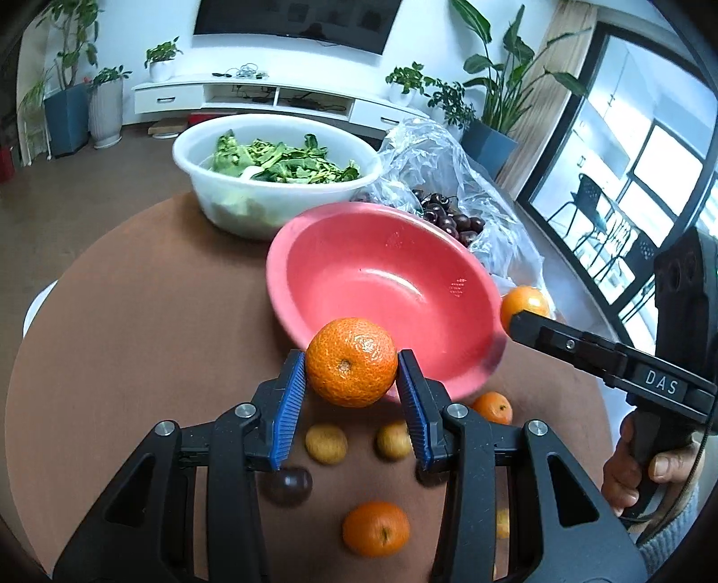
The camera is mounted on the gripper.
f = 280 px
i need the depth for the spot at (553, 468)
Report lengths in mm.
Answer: Its depth is about 47 millimetres.
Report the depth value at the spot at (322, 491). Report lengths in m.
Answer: That's 0.139 metres.
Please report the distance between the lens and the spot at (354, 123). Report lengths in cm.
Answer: 159.8 centimetres, roughly.
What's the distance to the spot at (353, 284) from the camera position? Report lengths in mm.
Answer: About 262 millimetres.
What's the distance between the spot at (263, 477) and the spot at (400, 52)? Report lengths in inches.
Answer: Approximately 90.0 inches.
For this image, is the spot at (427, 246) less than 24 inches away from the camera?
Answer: yes
